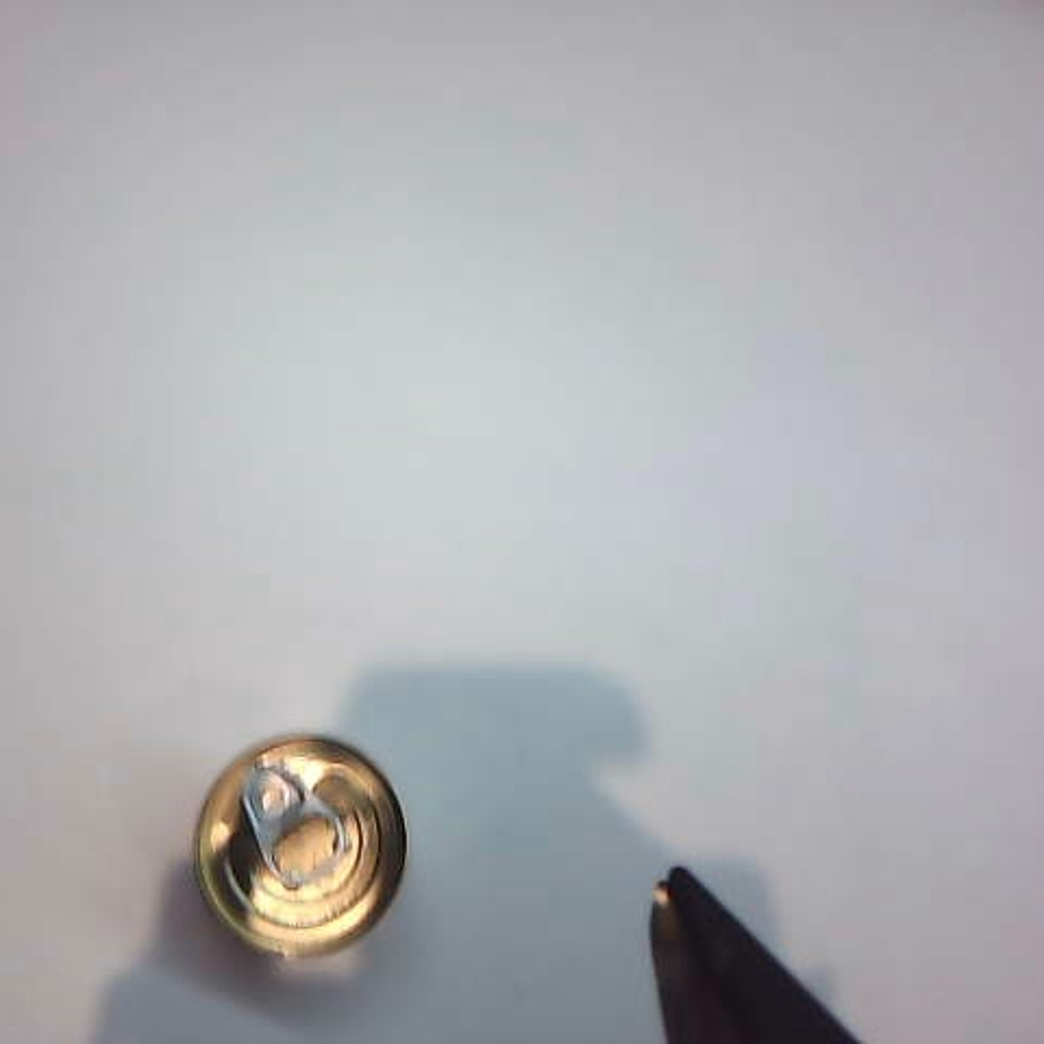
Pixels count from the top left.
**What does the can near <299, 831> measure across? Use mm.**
54 millimetres

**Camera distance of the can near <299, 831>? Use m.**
0.252 metres

